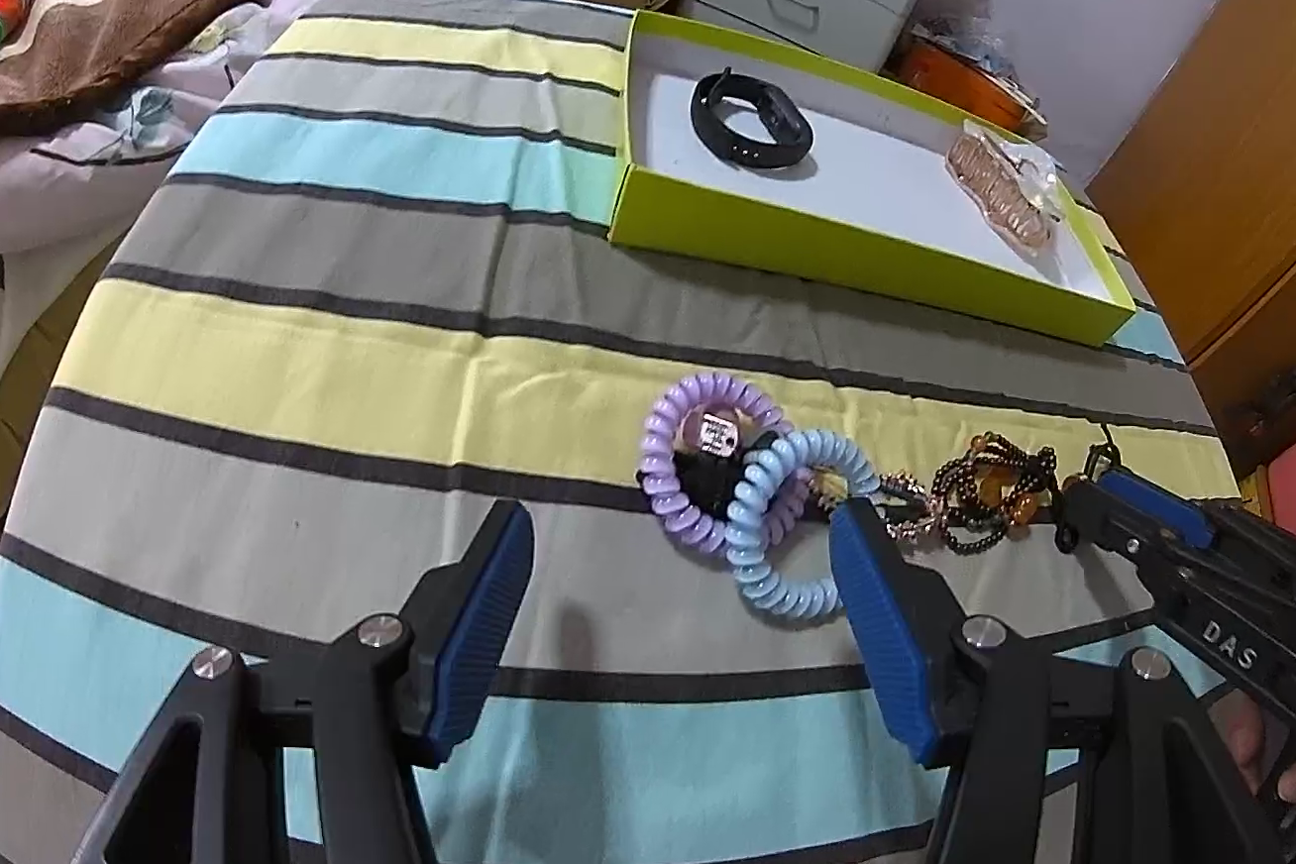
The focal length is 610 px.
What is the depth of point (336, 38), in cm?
25.7
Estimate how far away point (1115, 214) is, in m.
1.067
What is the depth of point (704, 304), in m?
0.215
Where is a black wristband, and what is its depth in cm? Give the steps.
Position in the image: (784, 120)
Edges: (692, 102), (812, 145)
Apparent size = √((812 − 692)² + (145 − 102)²) = 127 px
Physical size ≈ 5.9 cm
Distance = focal length × physical size / apparent size = 610 × 5.9 / 127 = 28.3 cm
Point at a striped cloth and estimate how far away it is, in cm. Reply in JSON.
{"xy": [371, 317], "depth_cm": 17.1}
